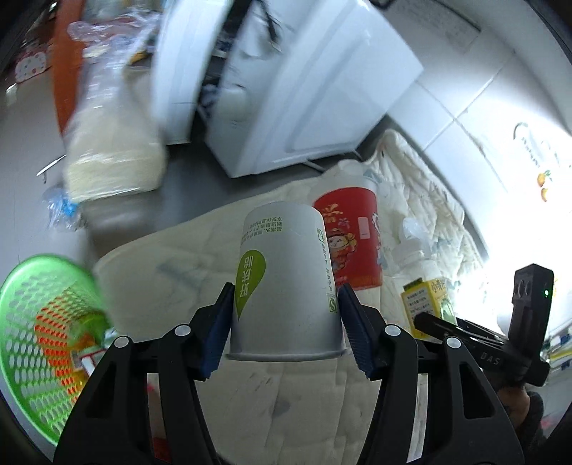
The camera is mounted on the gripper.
Work out how far the red cup near x=352, y=239 is from the upside-down white paper cup near x=284, y=282. Use metres. Answer: 0.137 meters
Work out how far the cream quilt near x=171, y=264 is from the spot at x=316, y=299. Use metres. Answer: 0.139 meters
Work out how far the spot at x=334, y=290 is from the spot at x=237, y=242. Use metres. Answer: 0.135 meters
Work out how far the spot at x=322, y=320 is from the spot at x=461, y=346. Use metres. Answer: 0.062 meters
Work out how far the spot at x=276, y=218 is from the spot at x=286, y=230. Use metres. Answer: 0.010 meters
